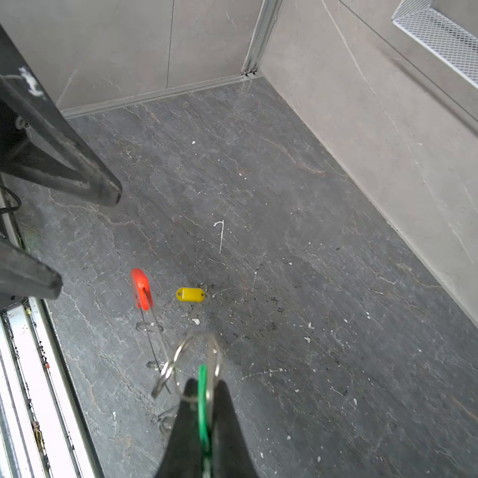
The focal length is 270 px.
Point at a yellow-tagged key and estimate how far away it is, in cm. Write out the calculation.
Location: (189, 294)
Edge pixels: (176, 294), (205, 295)
Span in pixels = √((205 − 176)² + (295 − 294)²) = 29 px
Actual span ≈ 4.9 cm
Depth = focal length × actual span / span in pixels = 270 × 4.9 / 29 = 45.6 cm
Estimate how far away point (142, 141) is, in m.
0.59
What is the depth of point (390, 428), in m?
0.43
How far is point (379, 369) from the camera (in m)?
0.47
